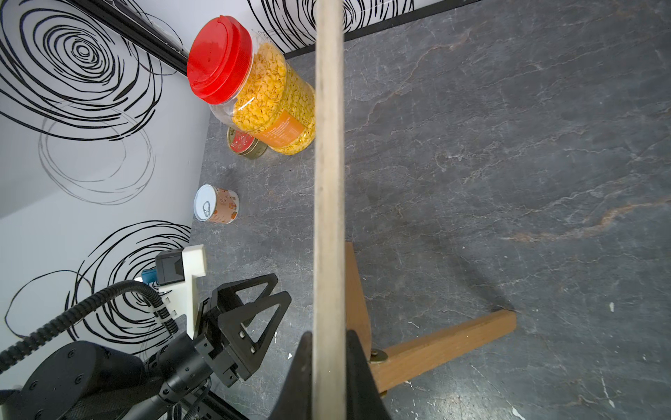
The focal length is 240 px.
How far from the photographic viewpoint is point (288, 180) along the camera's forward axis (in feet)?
1.584

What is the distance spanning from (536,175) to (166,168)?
0.770 m

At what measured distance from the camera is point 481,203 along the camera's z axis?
1.034ft

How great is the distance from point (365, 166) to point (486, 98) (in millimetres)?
191

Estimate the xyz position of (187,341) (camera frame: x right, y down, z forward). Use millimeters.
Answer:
(-156, 137, 260)

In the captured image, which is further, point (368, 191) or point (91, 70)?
point (91, 70)

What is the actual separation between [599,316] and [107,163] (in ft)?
2.803

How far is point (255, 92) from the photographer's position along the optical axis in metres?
0.344

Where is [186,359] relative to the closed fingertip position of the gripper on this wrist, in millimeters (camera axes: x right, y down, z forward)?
(-153, 100, 157)

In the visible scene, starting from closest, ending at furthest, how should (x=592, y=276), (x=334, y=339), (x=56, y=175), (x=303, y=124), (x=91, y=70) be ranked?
1. (x=334, y=339)
2. (x=592, y=276)
3. (x=303, y=124)
4. (x=56, y=175)
5. (x=91, y=70)

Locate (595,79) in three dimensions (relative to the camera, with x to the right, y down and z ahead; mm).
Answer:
(314, -142, 275)

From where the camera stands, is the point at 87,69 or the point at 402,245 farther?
the point at 87,69

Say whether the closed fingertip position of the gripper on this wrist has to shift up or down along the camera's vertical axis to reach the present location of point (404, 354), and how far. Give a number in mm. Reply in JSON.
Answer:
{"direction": "down", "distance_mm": 49}

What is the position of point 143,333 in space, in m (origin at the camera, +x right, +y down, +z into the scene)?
(-0.476, 0.298, 0.604)

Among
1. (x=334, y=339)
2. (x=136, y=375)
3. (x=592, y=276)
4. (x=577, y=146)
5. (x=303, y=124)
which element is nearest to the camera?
(x=334, y=339)

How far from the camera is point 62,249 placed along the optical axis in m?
0.474

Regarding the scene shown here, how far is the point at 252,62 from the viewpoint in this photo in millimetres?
316

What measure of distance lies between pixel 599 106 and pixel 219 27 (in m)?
0.472

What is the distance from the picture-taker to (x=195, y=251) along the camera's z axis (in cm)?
25.9

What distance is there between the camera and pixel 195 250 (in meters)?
0.259

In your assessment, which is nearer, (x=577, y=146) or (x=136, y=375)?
(x=136, y=375)

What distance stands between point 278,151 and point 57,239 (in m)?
0.472

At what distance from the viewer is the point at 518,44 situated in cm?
31.8

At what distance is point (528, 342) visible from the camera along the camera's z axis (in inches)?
10.77

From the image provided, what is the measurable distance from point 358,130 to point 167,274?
34.4 centimetres

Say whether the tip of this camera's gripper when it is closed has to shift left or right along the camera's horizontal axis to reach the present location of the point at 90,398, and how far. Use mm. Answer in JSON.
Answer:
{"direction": "left", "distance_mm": 192}

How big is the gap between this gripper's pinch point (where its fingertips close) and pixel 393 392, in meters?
0.325
